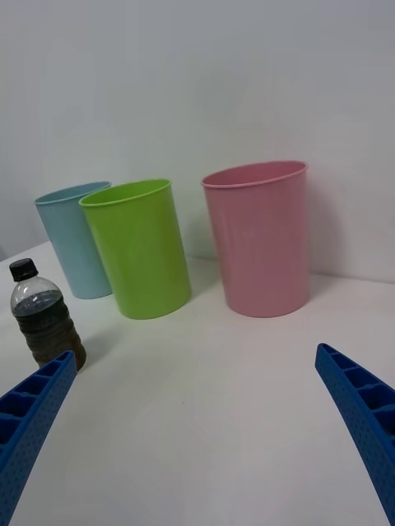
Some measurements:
- the pink bin at (260, 237) tip-to-tip length (meters): 0.270
- the pink bin at (260, 237) breadth (meters): 0.146
- deeper of the pink bin at (260, 237) and the light blue bin at (75, 237): light blue bin
- the pink bin at (260, 237) → the lime green bin at (137, 246) length (meters): 0.203
